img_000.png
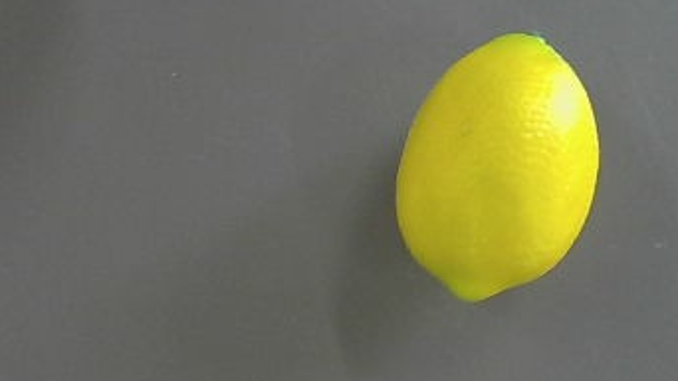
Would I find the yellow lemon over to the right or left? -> Right
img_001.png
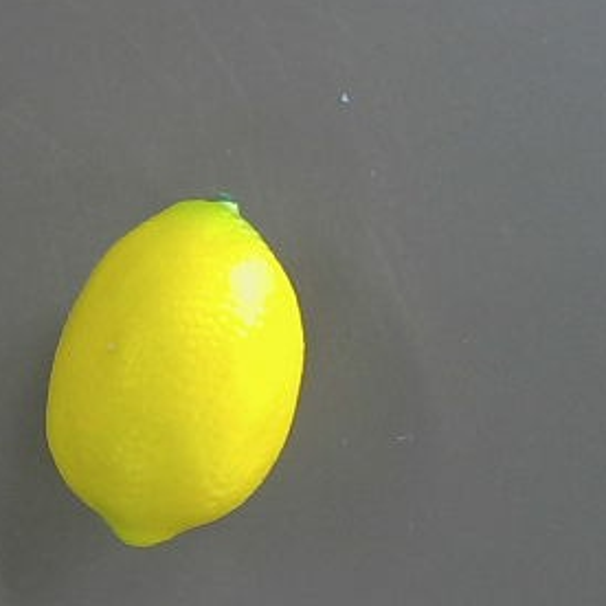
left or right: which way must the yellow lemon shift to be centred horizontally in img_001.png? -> Right
